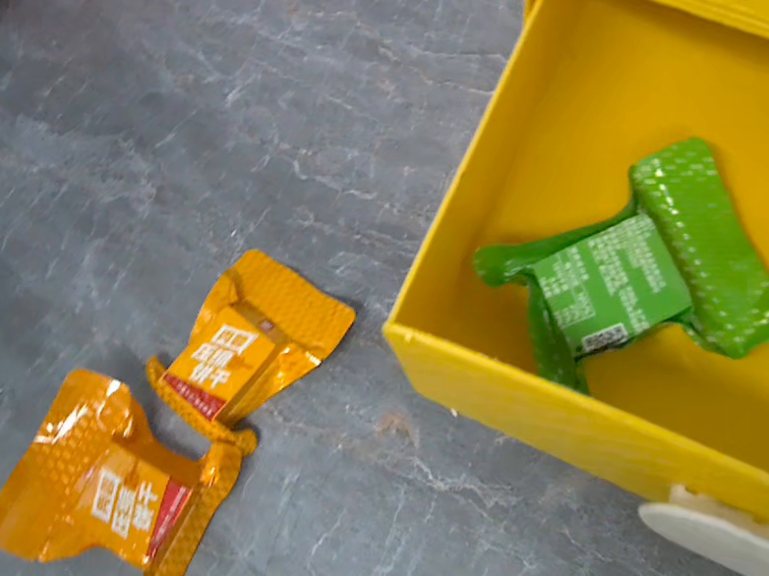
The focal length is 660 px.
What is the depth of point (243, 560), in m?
0.268
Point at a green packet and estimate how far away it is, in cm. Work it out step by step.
Position in the image: (665, 262)
Edges: (533, 345), (742, 230)
Apparent size = √((742 − 533)² + (345 − 230)²) = 239 px
Real size ≈ 7.9 cm
Depth = focal length × real size / apparent size = 660 × 7.9 / 239 = 21.8 cm
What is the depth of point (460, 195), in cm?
18.2
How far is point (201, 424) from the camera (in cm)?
28.0
